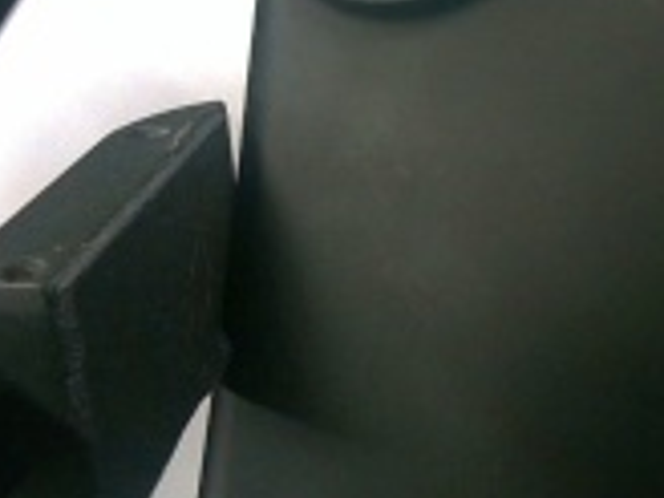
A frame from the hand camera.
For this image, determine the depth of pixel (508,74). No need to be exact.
94 mm.

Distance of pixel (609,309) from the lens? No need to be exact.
87 mm.

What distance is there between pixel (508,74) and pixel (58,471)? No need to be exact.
57 mm.

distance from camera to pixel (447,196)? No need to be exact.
93 mm.

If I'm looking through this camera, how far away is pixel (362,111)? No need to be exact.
98 mm.

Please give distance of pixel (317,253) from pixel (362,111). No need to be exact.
16 mm.

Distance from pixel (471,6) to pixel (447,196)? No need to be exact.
22 mm.

